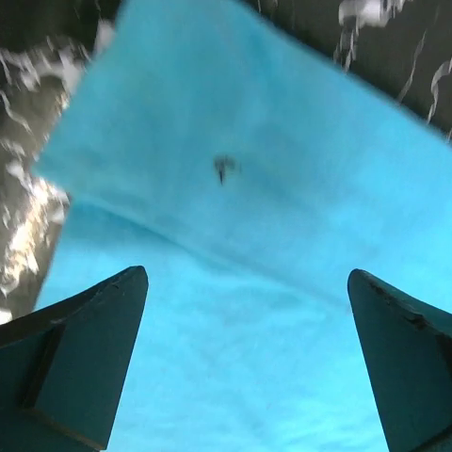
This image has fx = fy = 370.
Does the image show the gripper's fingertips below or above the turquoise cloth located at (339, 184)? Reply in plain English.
The gripper's fingertips appear below the turquoise cloth located at (339, 184) in the image.
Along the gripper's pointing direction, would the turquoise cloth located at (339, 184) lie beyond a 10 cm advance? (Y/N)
N.
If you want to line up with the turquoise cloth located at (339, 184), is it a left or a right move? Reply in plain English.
To grasp the turquoise cloth located at (339, 184), the jaws have to slide right.
